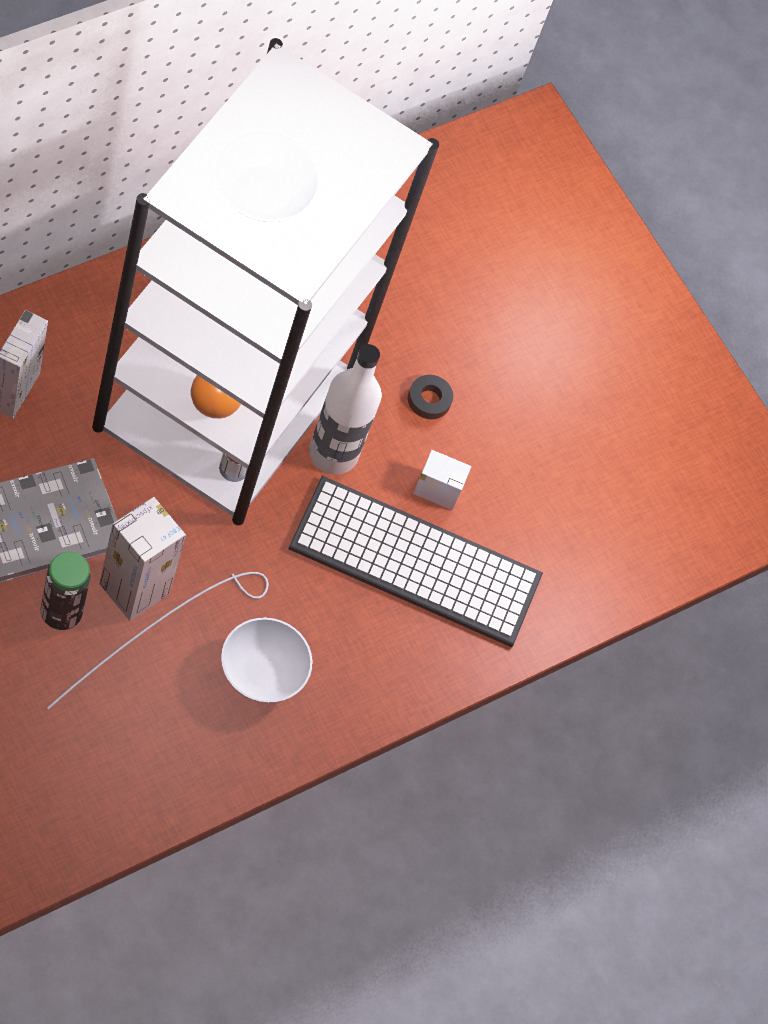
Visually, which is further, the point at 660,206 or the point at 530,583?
the point at 660,206

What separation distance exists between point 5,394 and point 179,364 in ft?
0.86

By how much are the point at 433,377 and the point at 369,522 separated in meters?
0.27

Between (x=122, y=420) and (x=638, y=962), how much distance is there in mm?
1266

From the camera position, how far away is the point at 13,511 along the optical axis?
4056mm

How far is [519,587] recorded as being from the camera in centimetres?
415.4

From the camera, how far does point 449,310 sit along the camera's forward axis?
436.4 cm

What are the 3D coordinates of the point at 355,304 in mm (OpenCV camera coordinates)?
(-40, -291, 3961)

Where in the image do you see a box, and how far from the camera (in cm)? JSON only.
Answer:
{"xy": [141, 558], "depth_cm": 386.0}

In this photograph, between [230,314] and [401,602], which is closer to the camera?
[230,314]

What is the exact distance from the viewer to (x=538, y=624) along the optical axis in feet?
13.62

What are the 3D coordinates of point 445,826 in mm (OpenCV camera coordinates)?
(101, 519, 4654)

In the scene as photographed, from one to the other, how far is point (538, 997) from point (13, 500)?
1.22 meters

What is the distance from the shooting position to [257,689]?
13.188ft

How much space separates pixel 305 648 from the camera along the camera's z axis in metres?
4.03

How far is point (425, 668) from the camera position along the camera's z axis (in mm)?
4087

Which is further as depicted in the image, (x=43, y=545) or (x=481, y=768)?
(x=481, y=768)

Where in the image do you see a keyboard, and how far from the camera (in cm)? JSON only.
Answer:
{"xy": [416, 561], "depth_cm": 414.6}

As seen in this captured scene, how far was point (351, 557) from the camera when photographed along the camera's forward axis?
4.13 metres
